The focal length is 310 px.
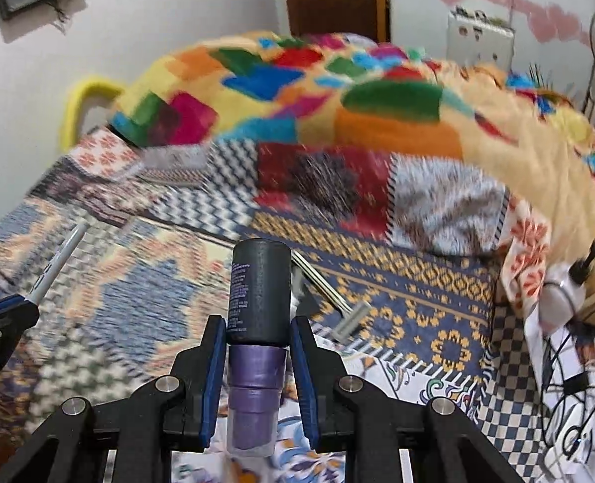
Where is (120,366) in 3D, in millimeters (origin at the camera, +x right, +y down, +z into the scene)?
(-169, 123, 246)

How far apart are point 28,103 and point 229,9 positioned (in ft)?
4.989

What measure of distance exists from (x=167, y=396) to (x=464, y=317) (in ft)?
0.929

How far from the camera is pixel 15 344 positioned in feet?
0.418

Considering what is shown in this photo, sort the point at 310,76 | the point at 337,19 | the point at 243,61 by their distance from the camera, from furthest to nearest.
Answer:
1. the point at 337,19
2. the point at 243,61
3. the point at 310,76

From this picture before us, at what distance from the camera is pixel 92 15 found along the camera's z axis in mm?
841

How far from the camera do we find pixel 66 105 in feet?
3.012

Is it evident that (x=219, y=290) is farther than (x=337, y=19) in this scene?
No

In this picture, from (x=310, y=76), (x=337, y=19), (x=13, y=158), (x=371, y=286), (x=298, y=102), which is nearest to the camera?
(x=371, y=286)

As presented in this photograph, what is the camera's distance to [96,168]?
58.8 centimetres

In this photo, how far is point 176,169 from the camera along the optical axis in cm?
55.3

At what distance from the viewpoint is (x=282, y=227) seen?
14.01 inches

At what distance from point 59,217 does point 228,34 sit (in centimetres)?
193.9

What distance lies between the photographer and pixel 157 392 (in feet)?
0.218

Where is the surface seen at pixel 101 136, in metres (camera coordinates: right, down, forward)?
(-0.478, -0.270, 0.619)

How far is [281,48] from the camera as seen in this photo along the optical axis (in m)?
0.781

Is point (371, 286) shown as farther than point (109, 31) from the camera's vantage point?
No

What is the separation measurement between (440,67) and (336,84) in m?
0.501

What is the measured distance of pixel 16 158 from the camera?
780 mm

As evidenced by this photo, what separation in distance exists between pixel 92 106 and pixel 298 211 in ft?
4.023

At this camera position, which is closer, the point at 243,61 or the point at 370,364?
the point at 370,364

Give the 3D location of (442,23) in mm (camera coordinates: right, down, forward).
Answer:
(917, -1278, 1328)

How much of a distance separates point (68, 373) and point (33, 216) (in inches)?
13.80
